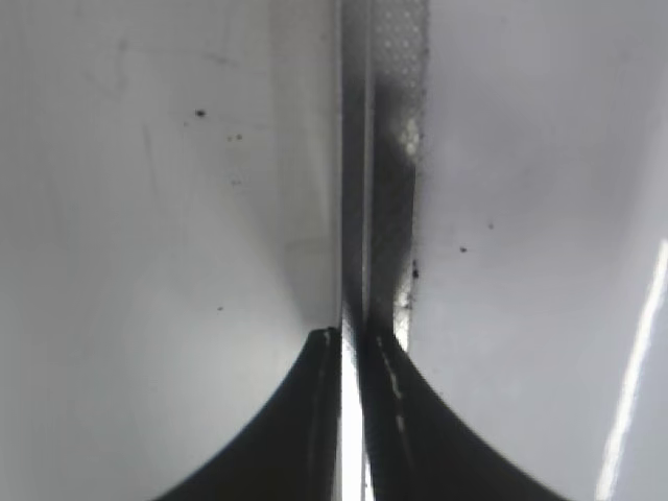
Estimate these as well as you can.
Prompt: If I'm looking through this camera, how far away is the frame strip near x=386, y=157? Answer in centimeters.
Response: 10.2

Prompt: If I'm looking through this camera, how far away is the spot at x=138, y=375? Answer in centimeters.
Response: 12.2

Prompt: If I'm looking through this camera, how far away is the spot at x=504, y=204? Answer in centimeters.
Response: 10.8

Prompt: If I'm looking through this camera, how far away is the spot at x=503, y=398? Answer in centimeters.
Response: 12.6

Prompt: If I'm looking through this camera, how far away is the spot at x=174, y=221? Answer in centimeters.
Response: 10.8

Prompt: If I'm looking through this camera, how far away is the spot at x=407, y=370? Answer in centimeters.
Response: 9.6

